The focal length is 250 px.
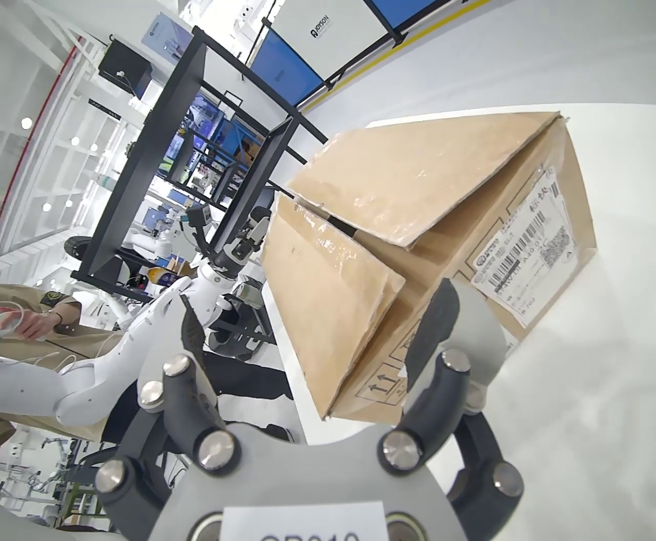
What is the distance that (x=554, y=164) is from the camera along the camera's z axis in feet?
0.47

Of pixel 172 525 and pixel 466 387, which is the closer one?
pixel 172 525

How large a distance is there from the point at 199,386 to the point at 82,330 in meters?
1.07

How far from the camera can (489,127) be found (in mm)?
155

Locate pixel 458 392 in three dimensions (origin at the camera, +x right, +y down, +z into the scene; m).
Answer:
(0.038, 0.035, 0.067)

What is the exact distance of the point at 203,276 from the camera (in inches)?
19.14

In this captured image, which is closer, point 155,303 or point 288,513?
point 288,513

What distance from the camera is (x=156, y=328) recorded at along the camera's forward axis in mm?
468

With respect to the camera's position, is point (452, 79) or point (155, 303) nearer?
point (155, 303)

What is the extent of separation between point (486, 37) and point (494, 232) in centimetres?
207.8

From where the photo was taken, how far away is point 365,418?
0.19 meters

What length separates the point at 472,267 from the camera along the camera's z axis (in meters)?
0.16

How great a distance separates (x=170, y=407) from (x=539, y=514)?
27.1cm

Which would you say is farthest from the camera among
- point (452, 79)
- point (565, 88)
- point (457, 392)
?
point (452, 79)

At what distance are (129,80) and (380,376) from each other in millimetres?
4290

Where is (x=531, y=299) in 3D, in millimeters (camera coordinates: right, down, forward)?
(176, 27, 196)

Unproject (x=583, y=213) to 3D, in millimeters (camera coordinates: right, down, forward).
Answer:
(205, -42, 175)

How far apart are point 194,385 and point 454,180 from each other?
17.1 centimetres

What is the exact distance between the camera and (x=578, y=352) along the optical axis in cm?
18.5

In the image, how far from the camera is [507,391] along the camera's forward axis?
0.21 m

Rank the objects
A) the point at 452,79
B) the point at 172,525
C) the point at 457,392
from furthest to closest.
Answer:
1. the point at 452,79
2. the point at 457,392
3. the point at 172,525

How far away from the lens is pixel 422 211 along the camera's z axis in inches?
6.10

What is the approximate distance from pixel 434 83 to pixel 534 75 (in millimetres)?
711
